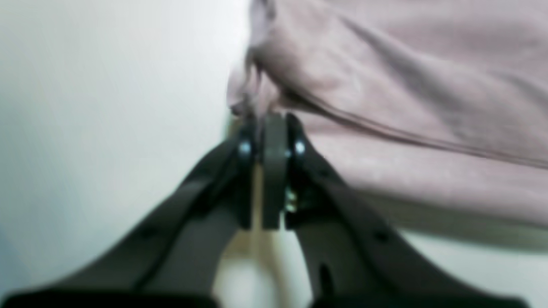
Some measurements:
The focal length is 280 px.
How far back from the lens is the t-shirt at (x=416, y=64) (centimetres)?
Estimated at 14.9 centimetres.
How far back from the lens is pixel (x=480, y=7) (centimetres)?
Estimated at 16.2 centimetres.
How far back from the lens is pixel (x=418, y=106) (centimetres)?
Estimated at 15.1 centimetres.
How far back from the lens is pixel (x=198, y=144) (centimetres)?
Estimated at 15.7 centimetres.
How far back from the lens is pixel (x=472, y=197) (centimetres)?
Estimated at 14.7 centimetres.
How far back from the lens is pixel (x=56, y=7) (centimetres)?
Estimated at 15.2 centimetres.
